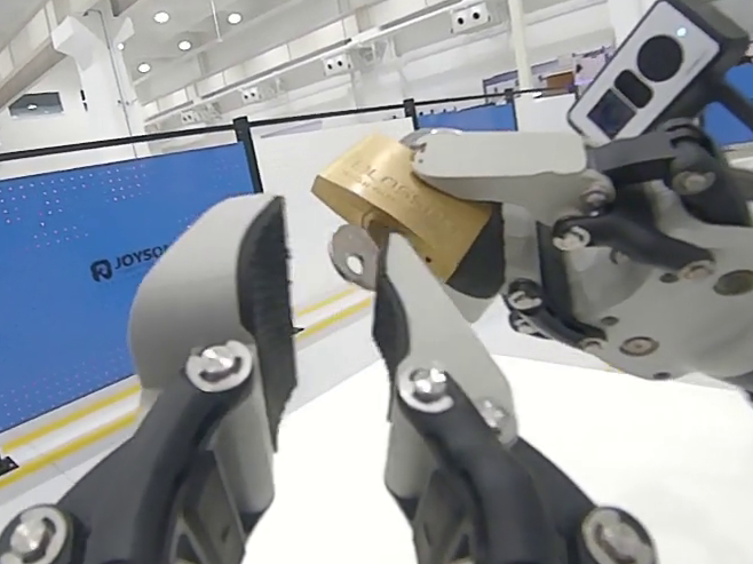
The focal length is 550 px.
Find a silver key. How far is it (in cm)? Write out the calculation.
Pixel: (353, 249)
Edges: (350, 282), (356, 226)
Size in pixels = sqrt((356 - 350)^2 + (282 - 226)^2) = 56 px
True size: about 1.7 cm
Depth = focal length * true size / size in pixels = 550 * 1.7 / 56 = 16.7 cm
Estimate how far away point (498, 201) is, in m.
0.163
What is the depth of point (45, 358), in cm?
208.9
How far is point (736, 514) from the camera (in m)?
0.418
